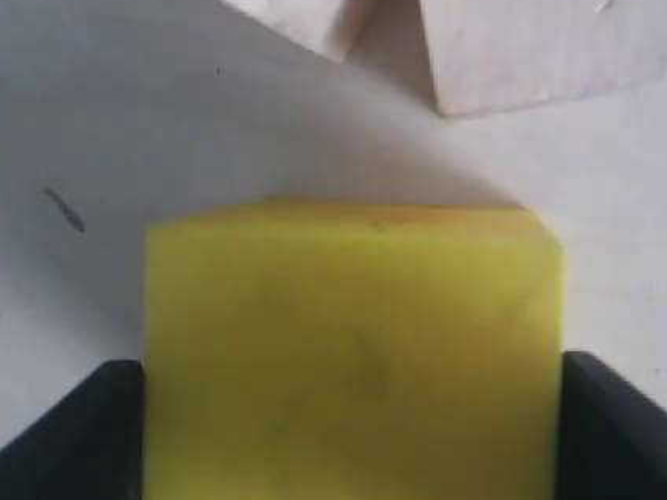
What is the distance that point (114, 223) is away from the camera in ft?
0.595

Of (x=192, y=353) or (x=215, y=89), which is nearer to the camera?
(x=192, y=353)

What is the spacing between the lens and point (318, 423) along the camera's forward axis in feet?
0.362

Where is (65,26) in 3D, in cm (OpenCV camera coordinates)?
(-6.1, -5.1, 17.7)

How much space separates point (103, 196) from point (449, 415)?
0.348 ft

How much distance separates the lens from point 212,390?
11.1cm

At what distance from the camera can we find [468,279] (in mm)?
106

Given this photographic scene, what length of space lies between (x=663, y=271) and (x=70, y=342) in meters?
0.134

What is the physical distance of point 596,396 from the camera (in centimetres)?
10.8

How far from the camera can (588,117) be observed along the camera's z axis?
158 millimetres

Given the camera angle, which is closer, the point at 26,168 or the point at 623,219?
the point at 623,219

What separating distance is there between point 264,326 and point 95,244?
0.088 meters

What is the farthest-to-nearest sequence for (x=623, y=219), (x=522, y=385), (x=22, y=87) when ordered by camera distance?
(x=22, y=87) → (x=623, y=219) → (x=522, y=385)

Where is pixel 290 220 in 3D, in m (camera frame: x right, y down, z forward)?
(-0.007, -0.005, 0.126)

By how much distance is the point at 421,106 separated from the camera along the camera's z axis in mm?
164

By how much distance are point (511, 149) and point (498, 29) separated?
45 mm

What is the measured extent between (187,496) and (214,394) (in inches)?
0.59

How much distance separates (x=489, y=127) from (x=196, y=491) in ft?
0.304

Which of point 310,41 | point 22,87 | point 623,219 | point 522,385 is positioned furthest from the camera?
point 22,87

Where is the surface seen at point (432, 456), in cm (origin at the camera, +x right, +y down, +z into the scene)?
(1.4, 2.8, 11.0)

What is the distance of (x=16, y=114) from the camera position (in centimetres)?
18.2

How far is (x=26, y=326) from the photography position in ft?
0.622

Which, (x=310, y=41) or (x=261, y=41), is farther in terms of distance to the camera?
(x=261, y=41)
